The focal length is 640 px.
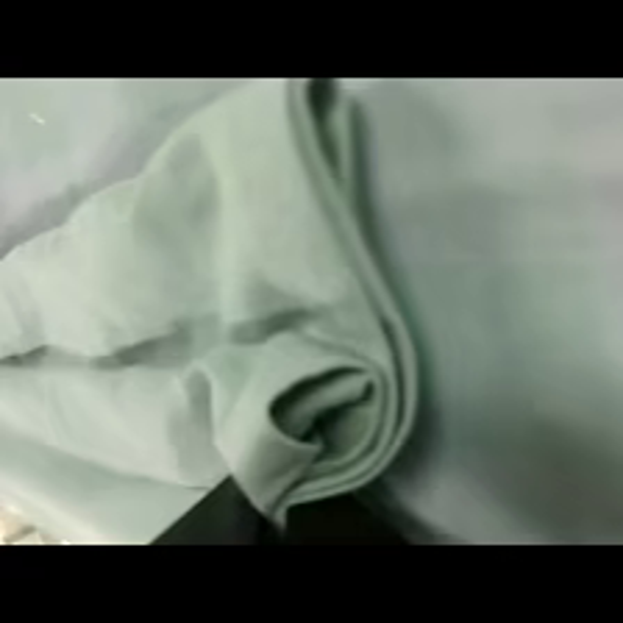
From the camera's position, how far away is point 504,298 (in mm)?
136

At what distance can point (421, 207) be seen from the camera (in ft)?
0.470

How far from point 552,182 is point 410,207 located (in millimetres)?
32

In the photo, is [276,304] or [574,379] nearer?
[574,379]

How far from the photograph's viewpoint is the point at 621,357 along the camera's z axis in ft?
0.403

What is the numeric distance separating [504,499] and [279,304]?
0.078 meters

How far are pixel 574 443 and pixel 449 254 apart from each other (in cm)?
4.9

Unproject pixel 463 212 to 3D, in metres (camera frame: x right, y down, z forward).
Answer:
(0.041, -0.029, 0.137)

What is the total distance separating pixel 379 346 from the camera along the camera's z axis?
16.0cm

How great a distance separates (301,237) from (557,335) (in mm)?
68

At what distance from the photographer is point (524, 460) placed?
0.146 meters

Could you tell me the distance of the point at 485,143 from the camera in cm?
12.7

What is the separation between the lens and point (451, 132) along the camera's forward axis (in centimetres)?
13.1

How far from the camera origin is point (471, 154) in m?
0.130

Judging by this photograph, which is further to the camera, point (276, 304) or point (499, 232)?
point (276, 304)

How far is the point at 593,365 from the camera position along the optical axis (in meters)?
0.127

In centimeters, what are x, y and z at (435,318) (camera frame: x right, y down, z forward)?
(3.9, -0.7, 15.0)

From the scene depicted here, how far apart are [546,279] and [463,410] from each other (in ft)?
0.125

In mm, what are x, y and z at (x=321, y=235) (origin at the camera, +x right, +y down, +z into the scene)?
(13, -28, 162)
